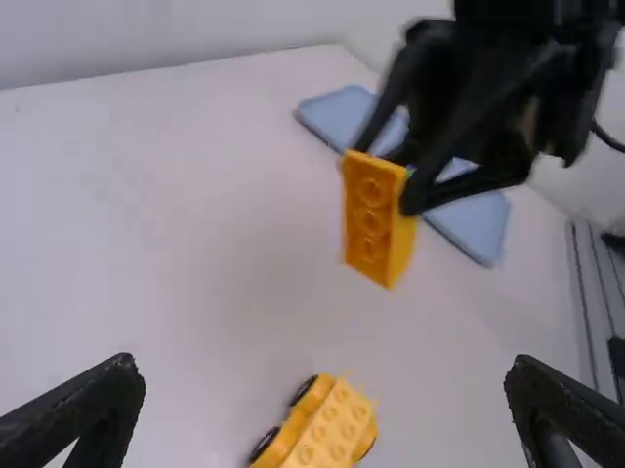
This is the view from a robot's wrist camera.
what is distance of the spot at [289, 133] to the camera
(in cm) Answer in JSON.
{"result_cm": 54.1}
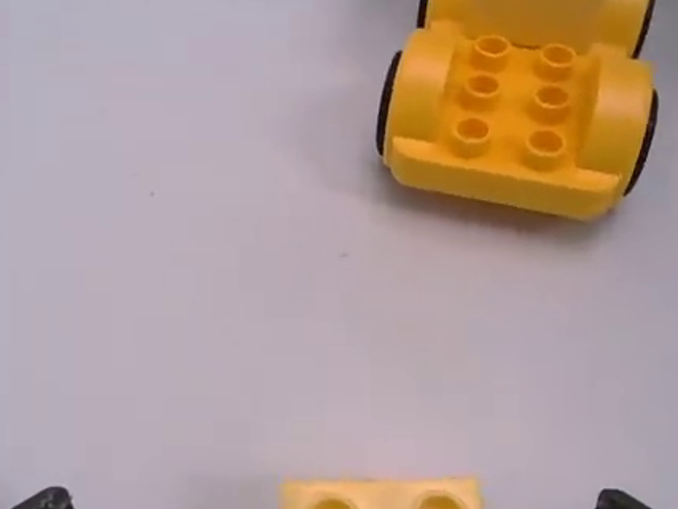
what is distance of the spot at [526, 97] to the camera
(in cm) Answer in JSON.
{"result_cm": 15.3}
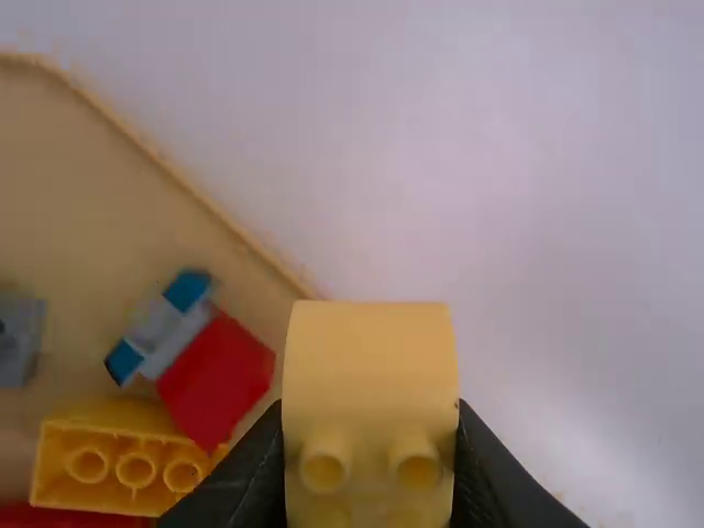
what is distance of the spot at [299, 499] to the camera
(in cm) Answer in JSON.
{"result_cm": 8.3}
